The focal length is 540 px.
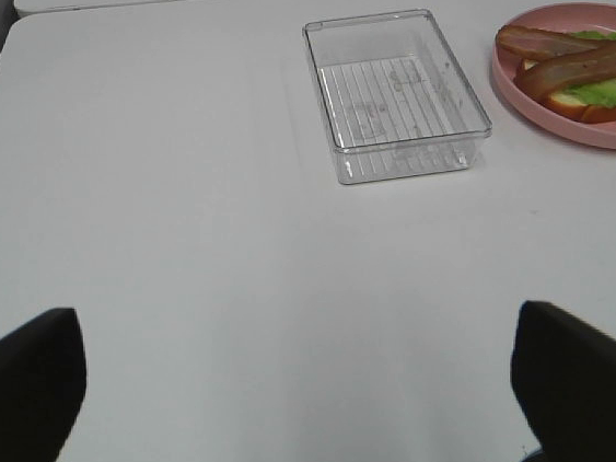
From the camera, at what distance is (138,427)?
35.3 centimetres

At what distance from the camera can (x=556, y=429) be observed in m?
0.109

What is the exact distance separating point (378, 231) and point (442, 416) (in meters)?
0.149

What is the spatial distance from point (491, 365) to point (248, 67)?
15.16 inches

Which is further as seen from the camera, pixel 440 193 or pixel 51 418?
pixel 440 193

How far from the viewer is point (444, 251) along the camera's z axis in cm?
43.0

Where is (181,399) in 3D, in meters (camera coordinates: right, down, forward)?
(-0.084, 0.110, 0.363)

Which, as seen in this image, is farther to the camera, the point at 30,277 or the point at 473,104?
the point at 473,104

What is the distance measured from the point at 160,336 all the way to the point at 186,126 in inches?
8.76

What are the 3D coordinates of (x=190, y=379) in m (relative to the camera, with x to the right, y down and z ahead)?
(-0.079, 0.100, 0.371)

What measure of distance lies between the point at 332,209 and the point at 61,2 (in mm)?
473

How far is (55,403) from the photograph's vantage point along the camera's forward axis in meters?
0.108

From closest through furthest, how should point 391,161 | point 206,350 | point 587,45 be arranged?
point 206,350
point 391,161
point 587,45

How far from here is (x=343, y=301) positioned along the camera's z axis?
404 millimetres

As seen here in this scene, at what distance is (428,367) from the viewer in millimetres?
373

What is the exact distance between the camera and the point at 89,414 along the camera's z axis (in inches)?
14.11

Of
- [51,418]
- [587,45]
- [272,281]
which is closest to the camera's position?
[51,418]

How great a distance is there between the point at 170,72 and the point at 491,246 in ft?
1.231

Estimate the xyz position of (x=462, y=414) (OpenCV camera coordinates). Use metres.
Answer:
(0.098, 0.116, 0.355)

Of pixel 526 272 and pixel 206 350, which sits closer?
pixel 206 350

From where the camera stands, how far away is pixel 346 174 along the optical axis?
0.473 m

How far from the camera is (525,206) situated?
0.456m

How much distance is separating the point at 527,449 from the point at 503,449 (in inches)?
0.57
